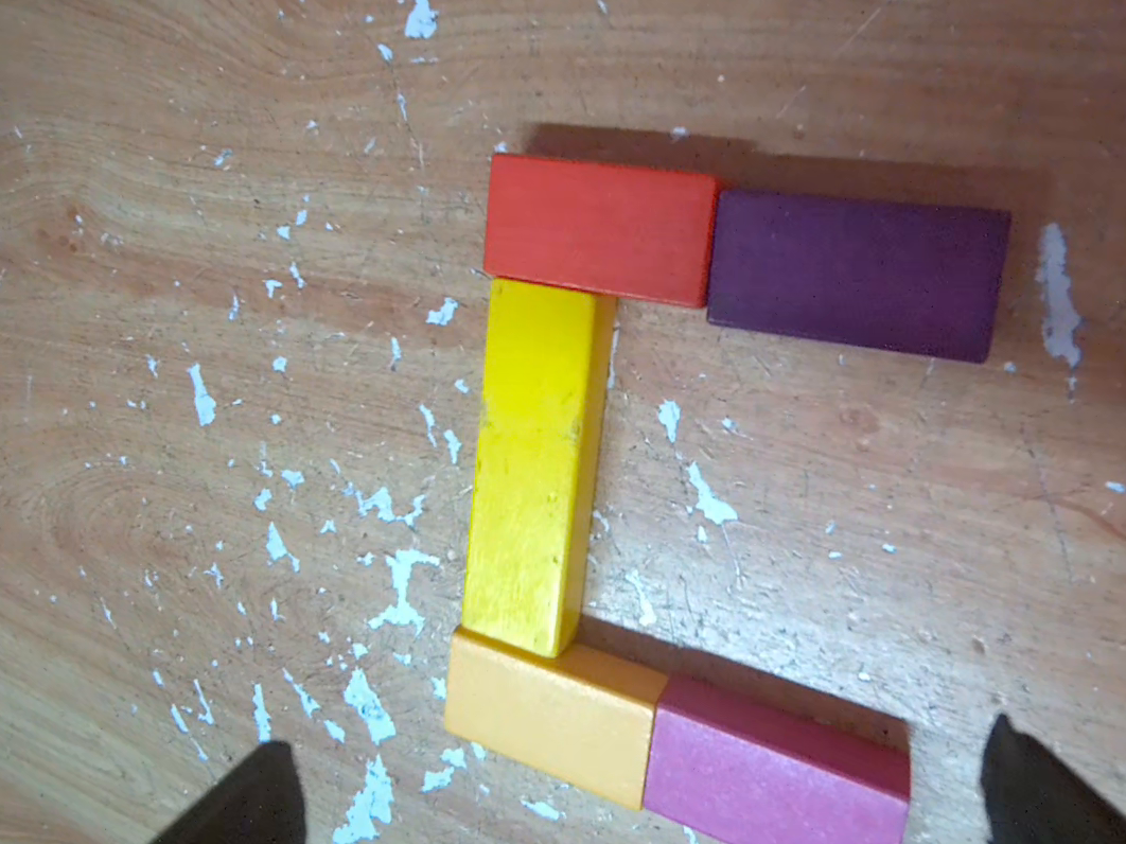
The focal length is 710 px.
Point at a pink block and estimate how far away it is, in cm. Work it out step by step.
Pixel: (761, 776)
Endpoints: (652, 746), (903, 835)
Span in pixels = √((903 − 652)² + (835 − 746)²) = 266 px
True span ≈ 6.0 cm
Distance from the camera = focal length × true span / span in pixels = 710 × 6.0 / 266 = 16.0 cm
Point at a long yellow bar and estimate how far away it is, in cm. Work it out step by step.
Pixel: (549, 326)
Endpoints: (514, 644), (554, 288)
Span in pixels = √((554 − 514)² + (644 − 288)²) = 358 px
True span ≈ 8.9 cm
Distance from the camera = focal length × true span / span in pixels = 710 × 8.9 / 358 = 17.7 cm
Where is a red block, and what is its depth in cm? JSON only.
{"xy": [598, 229], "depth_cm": 17.0}
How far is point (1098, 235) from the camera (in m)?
0.15
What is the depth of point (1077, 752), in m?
0.16
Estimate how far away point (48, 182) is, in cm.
25.9
